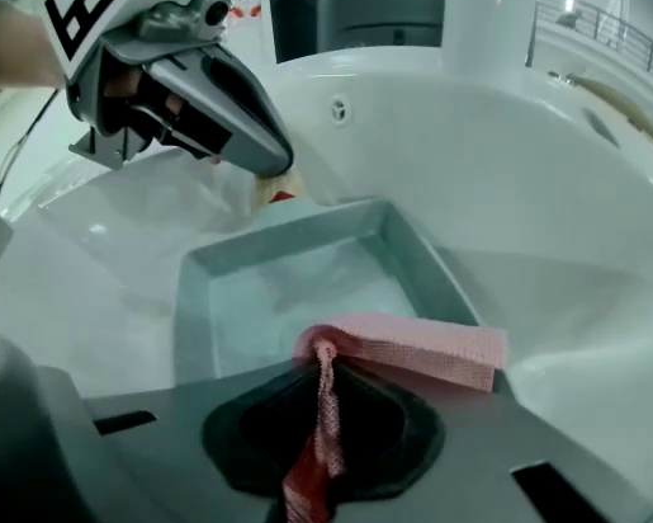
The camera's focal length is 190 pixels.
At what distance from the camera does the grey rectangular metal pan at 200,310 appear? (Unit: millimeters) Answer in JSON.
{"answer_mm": 115}
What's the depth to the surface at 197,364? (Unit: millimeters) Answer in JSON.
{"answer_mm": 90}
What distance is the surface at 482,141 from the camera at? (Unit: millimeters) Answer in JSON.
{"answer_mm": 74}
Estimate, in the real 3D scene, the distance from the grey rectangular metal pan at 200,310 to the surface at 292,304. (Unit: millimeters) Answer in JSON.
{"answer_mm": 63}
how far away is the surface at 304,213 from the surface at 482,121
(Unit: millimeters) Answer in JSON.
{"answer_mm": 120}
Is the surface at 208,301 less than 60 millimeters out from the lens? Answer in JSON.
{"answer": false}
